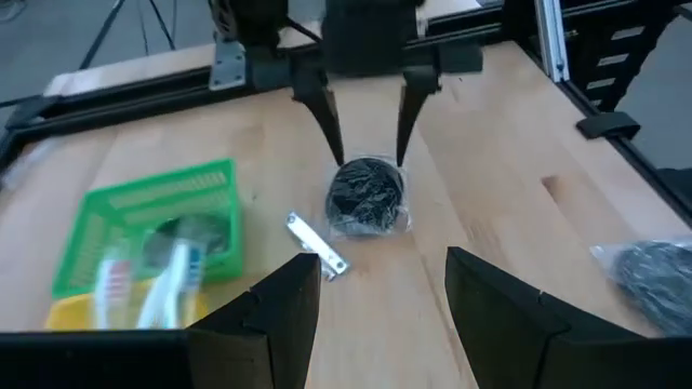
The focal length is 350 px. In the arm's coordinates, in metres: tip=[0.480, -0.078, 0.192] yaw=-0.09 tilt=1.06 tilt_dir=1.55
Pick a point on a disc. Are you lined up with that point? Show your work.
Disc: at (367, 197)
Spot straight below the gripper: below the image
Error right in the image ≈ -0.014 m
Error up in the image ≈ 0.173 m
Image right, in the arm's axes = (cos(yaw), sin(yaw)) = (cos(-0.09), sin(-0.09)) = (0.996, -0.090)
Image up, in the arm's axes = (-sin(yaw), cos(yaw)) = (0.090, 0.996)
Move = error right × image right + error up × image up = -0.014 × (0.996, -0.090) + 0.173 × (0.090, 0.996) = (0.002, 0.174) m
New position = tip + move = (0.480, -0.078) + (0.002, 0.174) = (0.482, 0.096) m
Length of the move = √(0.002² + 0.174²) = 0.174 m
Lined up (within 0.02 m)? 0.174 ≥ 0.02, so no
